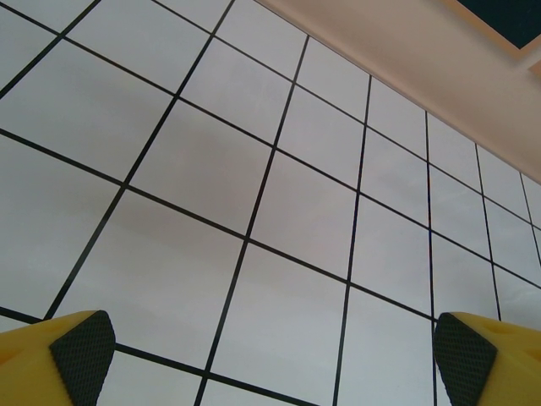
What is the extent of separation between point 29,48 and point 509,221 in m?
0.57

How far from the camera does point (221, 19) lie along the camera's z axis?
1.195ft

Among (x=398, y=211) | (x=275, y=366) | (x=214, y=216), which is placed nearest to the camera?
(x=275, y=366)

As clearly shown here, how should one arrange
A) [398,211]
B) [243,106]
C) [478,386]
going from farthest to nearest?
[398,211] > [243,106] > [478,386]

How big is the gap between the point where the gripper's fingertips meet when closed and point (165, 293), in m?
0.15

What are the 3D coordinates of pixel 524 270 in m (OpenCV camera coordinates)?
(0.324, 0.083, 0.419)

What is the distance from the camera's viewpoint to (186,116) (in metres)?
0.29

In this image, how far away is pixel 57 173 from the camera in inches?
8.83

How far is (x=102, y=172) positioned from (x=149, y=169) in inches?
1.28

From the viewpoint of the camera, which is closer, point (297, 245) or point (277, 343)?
point (277, 343)

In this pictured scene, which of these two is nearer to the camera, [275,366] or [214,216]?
[275,366]

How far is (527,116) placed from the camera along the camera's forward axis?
0.48m

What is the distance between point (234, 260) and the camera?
25.5cm

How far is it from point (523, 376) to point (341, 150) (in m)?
0.31

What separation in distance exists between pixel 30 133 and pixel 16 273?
0.320ft

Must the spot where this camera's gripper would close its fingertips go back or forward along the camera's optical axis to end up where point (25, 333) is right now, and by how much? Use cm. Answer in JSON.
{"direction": "back", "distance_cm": 1.7}

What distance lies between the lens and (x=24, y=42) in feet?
0.83

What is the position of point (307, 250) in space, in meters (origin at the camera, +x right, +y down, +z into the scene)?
(0.033, 0.039, 0.287)

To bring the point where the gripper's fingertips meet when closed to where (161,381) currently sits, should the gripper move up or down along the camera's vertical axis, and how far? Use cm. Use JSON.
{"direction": "down", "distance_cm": 7.3}

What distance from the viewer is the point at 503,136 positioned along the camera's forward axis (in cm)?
51.5

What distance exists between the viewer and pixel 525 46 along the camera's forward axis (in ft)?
1.35

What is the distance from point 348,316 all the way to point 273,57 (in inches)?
11.15

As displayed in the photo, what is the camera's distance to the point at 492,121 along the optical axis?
499 mm

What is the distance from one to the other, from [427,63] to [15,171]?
482mm

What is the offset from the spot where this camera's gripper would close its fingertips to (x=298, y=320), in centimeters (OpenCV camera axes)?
(2.2, 5.4, 16.3)

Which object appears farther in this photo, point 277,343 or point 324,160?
point 324,160

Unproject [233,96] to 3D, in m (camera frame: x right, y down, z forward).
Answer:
(-0.034, -0.106, 0.326)
